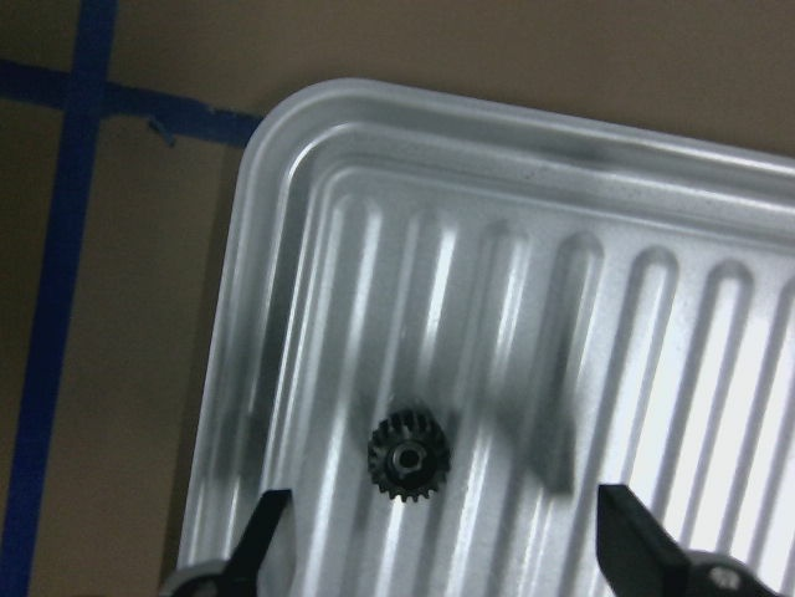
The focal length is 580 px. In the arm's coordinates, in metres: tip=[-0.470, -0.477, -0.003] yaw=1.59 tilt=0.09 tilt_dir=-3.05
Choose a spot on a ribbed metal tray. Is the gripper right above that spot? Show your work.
Ribbed metal tray: at (573, 282)
Going straight down, the gripper lands at: (442, 506)
Error right in the picture: about 0.035 m
Error up in the picture: about 0.061 m
Picture right, in the arm's axes = (cos(yaw), sin(yaw)) = (cos(1.59), sin(1.59)) = (-0.019, 1.000)
Picture up, in the arm's axes = (-sin(yaw), cos(yaw)) = (-1.000, -0.019)
Move = error right * picture right + error up * picture up = 0.035 * (-0.019, 1.000) + 0.061 * (-1.000, -0.019) = (-0.062, 0.034) m
Goal = tip + move = (-0.470, -0.477) + (-0.062, 0.034) = (-0.532, -0.443) m
Length of the move = sqrt((-0.062)^2 + 0.034^2) = 0.071 m
Lined up (within 0.02 m)? 0.071 >= 0.02, so no
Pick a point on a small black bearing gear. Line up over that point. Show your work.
Small black bearing gear: at (406, 448)
Going straight down, the gripper lands at: (442, 506)
Error right in the picture: about -0.010 m
Error up in the picture: about 0.020 m
Picture right, in the arm's axes = (cos(yaw), sin(yaw)) = (cos(1.59), sin(1.59)) = (-0.019, 1.000)
Picture up, in the arm's axes = (-sin(yaw), cos(yaw)) = (-1.000, -0.019)
Move = error right * picture right + error up * picture up = -0.010 * (-0.019, 1.000) + 0.020 * (-1.000, -0.019) = (-0.020, -0.010) m
Goal = tip + move = (-0.470, -0.477) + (-0.020, -0.010) = (-0.490, -0.487) m
Length of the move = sqrt((-0.020)^2 + (-0.010)^2) = 0.022 m
Lined up before moving (within 0.02 m)? 0.022 >= 0.02, so no
